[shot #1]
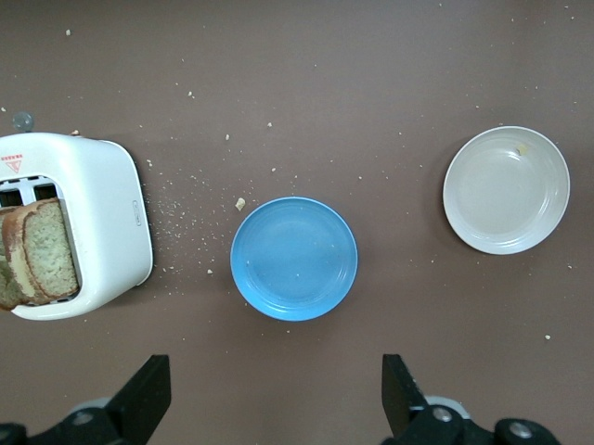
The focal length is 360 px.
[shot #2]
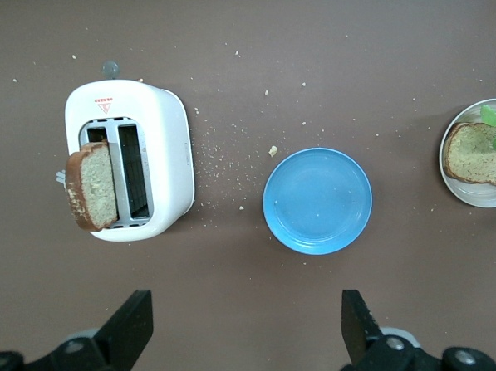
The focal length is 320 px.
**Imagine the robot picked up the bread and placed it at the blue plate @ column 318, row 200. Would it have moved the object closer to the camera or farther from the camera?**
Farther.

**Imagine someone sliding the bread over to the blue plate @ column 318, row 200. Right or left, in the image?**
Right.

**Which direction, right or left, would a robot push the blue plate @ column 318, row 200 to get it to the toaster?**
Left.

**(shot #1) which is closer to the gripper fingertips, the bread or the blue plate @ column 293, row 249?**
The bread.

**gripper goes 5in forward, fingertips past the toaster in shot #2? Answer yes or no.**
No.

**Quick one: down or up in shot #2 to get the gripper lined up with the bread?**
Up.

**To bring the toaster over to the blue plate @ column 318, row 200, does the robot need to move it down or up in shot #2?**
Down.

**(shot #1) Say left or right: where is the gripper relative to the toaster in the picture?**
Right.

